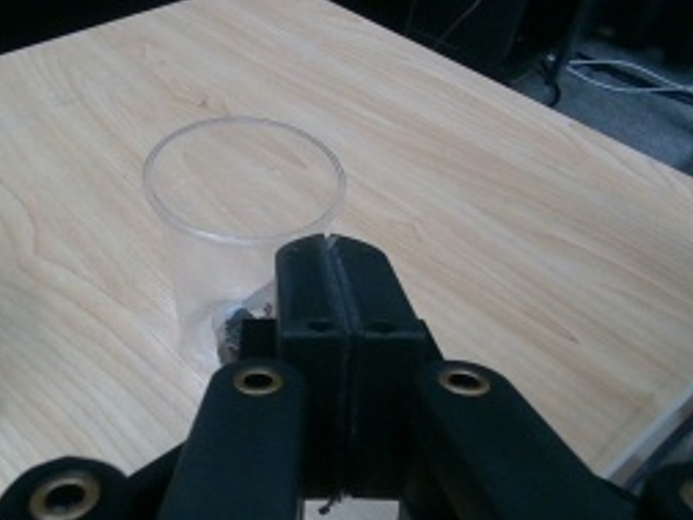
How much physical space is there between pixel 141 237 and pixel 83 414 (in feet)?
0.343

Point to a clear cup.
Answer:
[246, 185]

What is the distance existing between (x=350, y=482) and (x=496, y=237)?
0.281 m

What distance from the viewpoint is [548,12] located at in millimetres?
1667

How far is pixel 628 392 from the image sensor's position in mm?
289

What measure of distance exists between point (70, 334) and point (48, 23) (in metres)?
0.852

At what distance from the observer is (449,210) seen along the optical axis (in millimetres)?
362

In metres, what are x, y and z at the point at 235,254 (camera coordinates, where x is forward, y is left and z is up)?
(0.191, 0.036, 0.002)

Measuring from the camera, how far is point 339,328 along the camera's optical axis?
0.085m

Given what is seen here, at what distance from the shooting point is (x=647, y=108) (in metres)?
1.851

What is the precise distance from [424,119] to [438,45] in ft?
4.179

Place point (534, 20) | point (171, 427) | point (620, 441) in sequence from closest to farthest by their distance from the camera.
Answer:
point (171, 427) → point (620, 441) → point (534, 20)

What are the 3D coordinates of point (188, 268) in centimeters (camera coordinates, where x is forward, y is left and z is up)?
(20.3, 5.5, -0.3)

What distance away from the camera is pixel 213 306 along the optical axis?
0.217 metres

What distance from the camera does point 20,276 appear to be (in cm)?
27.4

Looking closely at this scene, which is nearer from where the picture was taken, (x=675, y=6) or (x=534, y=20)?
(x=534, y=20)

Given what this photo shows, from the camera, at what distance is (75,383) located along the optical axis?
0.240 m

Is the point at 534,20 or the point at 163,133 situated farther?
the point at 534,20
